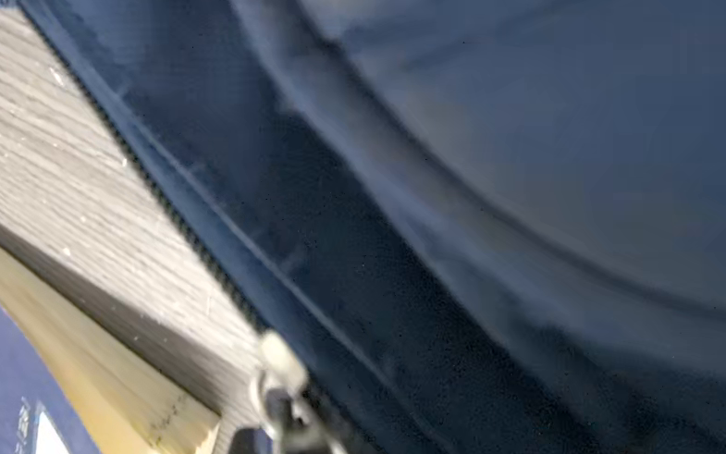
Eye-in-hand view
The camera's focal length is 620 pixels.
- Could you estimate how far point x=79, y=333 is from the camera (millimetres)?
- 178 mm.
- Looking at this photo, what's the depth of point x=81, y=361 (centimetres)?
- Its depth is about 17.2 cm.
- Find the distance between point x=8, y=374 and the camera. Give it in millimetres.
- 182 mm.
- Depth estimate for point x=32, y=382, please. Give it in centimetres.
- About 17.4 cm.
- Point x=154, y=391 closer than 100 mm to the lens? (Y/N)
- N
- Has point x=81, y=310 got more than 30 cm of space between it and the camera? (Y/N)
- N
